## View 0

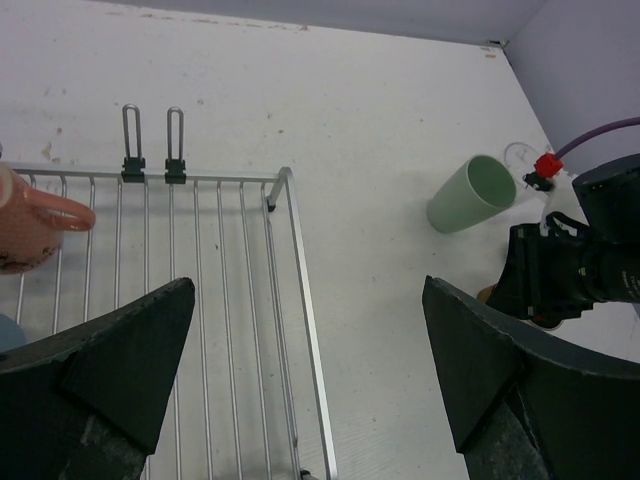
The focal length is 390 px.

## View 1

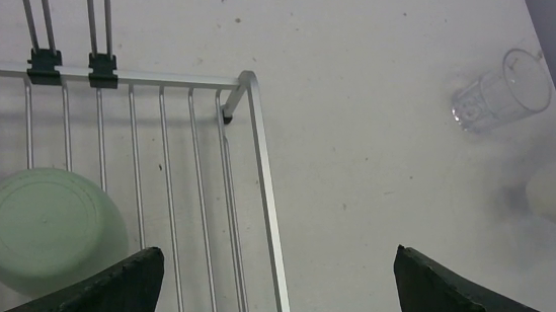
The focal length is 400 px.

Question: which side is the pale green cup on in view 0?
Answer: right

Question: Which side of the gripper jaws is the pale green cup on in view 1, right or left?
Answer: left

